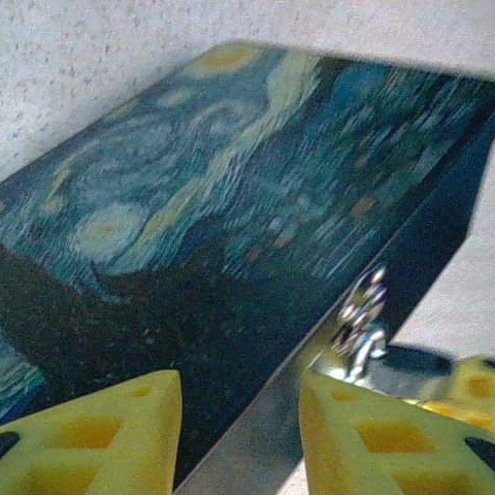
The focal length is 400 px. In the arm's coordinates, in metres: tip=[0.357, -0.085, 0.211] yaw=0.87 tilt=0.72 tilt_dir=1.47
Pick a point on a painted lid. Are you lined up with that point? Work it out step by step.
Painted lid: pixel (213, 196)
Where the gripper would land if lowered vertically: (213, 377)
Gap right in the image ≈ 0.028 m
Gap up in the image ≈ 0.047 m
Image right, in the arm's axes = (cos(yaw), sin(yaw)) = (cos(0.87), sin(0.87)) = (0.645, 0.764)
Image up, in the arm's axes = (-sin(yaw), cos(yaw)) = (-0.764, 0.645)
Move = gap right * image right + gap up * image up = 0.028 * (0.645, 0.764) + 0.047 * (-0.764, 0.645) = (-0.018, 0.052) m
Goal = tip + move = (0.357, -0.085) + (-0.018, 0.052) = (0.339, -0.033) m
Distance to move = sqrt((-0.018)^2 + 0.052^2) = 0.055 m
Lined up (within 0.02 m)? 0.055 >= 0.02, so no
